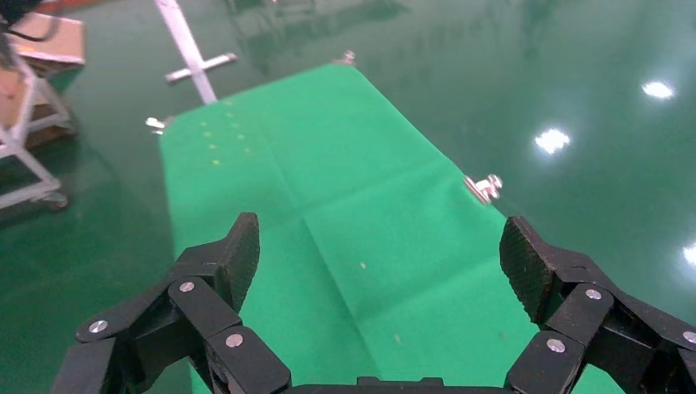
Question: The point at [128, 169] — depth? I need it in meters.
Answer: ~1.797 meters

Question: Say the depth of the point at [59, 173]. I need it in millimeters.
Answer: ~1896 millimeters

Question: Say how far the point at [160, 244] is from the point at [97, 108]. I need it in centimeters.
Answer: ~130.0 centimeters

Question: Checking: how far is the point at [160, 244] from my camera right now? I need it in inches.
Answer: ~57.4 inches

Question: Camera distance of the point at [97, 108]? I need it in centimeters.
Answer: ~226.1 centimeters

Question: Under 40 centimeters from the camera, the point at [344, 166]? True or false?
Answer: false

